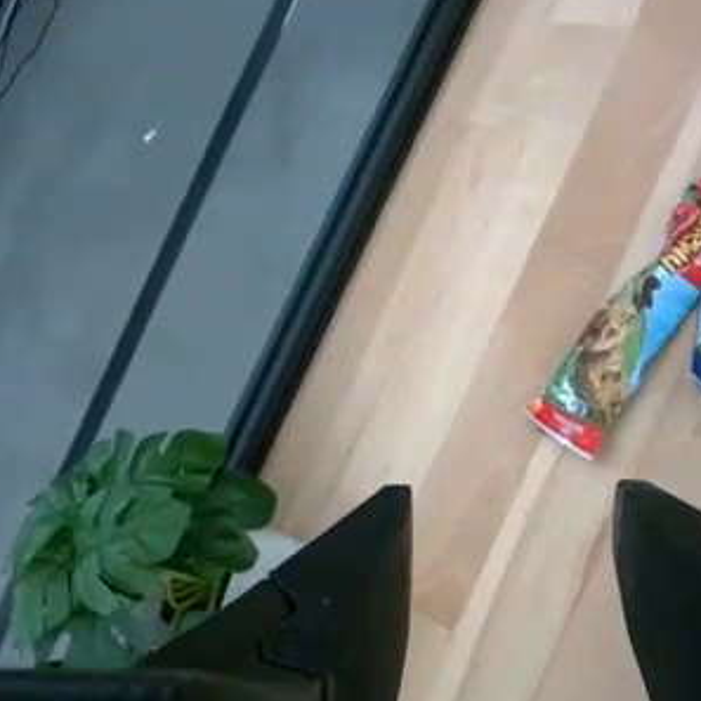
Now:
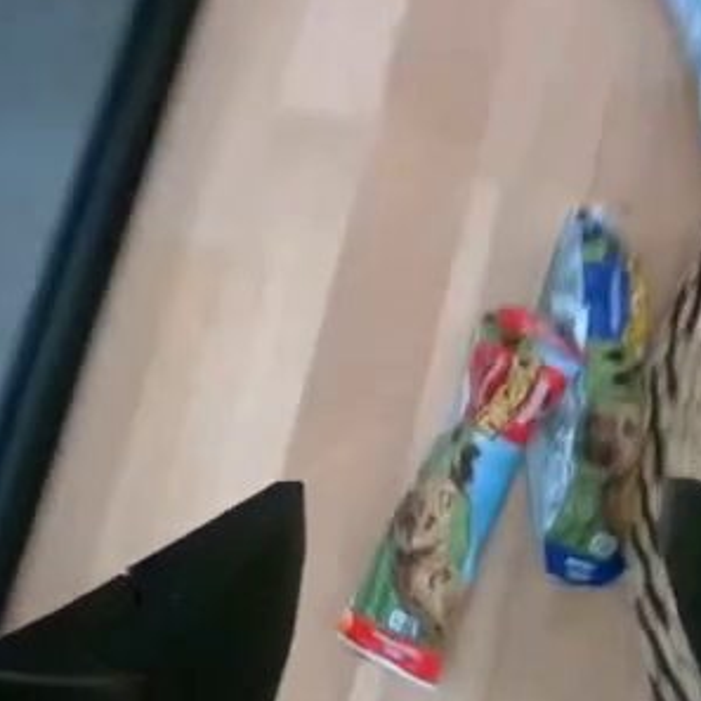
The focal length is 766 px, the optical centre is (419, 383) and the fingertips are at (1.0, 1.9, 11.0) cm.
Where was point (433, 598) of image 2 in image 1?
[602, 391]
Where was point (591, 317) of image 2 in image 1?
out of view
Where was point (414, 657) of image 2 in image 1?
[580, 433]
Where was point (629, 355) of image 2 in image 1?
out of view
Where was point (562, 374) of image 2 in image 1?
out of view
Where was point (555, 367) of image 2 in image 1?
out of view
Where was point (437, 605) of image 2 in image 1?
[605, 396]
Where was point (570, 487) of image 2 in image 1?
out of view
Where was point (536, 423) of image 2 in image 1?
out of view
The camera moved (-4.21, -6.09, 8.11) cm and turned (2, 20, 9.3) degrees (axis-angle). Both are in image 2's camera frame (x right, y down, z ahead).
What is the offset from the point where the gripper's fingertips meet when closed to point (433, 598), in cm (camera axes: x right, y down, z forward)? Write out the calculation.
In image 1: (602, 391)
Lens distortion: small
With the camera's turn undone = (602, 391) rotated by (-2, -20, -9.3) degrees = (333, 410)
Disparity in y = 410 − 598 = -188 px
Pixels from centre = 410 − 383 = 27 px
Depth = (focal length × move down − pixels from centre × move ahead) ÷ disparity = (766 × (-6.09) − 27 × 8.11) ÷ (-188) = (-4664.94 − 218.97) ÷ (-188) = -4883.91 ÷ (-188) = 26.0 cm
Right of the camera = (x − centre x) × depth ÷ focal length = (433 − 419) × 26.0 ÷ 766 = 0.5 cm
Down from the camera = (y − centre y) × depth ÷ focal length = (598 − 383) × 26.0 ÷ 766 = 7.3 cm
Offset = (right, down, depth) − fingertips = (0.5, 7.3, 26.0) − (1.0, 1.9, 11.0) = (-0.5, 5.4, 15.0) cm
If I closed now, would that point be between the fingertips? no
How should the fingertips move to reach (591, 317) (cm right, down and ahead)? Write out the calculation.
In image 1: out of view, so can't triangulate
Depth by eye ≈ 26.7 cm
Right of the camera = (x − centre x) × depth ÷ focal length = (591 − 419) × 26.7 ÷ 766 = 6.0 cm
Down from the camera = (y − centre y) × depth ÷ focal length = (317 − 383) × 26.7 ÷ 766 = -2.3 cm
Offset = (right, down, depth) − fingertips = (6.0, -2.3, 26.7) − (1.0, 1.9, 11.0) = (5.0, -4.2, 15.7) cm
If I closed now, would that point be between the fingertips? no
